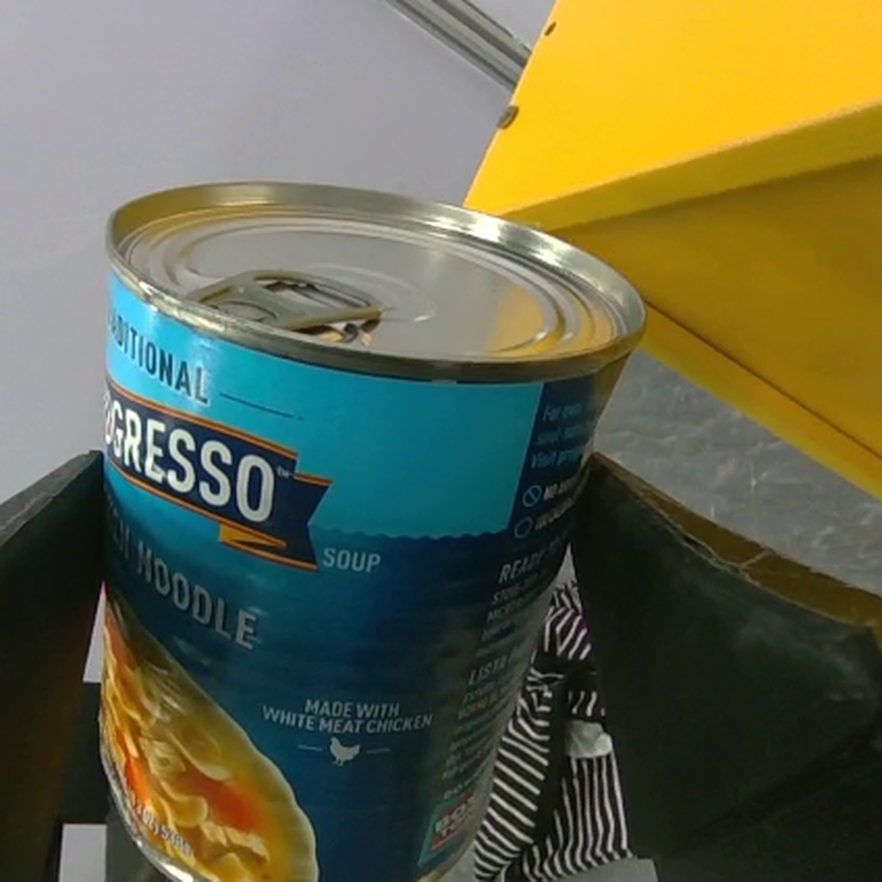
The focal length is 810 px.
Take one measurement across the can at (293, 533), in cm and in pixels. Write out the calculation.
True size ≈ 6.7 cm
Edges: (109, 529), (566, 540)
Size in pixels = sqrt((566 - 109)^2 + (540 - 529)^2) = 457 px
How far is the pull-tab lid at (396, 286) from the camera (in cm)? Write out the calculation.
True size ≈ 8.1 cm
Edges: (108, 235), (639, 330)
Size in pixels = sqrt((639 - 108)^2 + (330 - 235)^2) = 539 px
Distance from the camera = focal length * true size / size in pixels = 810 * 8.1 / 539 = 12.2 cm
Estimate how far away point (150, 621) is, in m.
0.117
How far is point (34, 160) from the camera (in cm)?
64.3
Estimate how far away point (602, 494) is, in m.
0.127
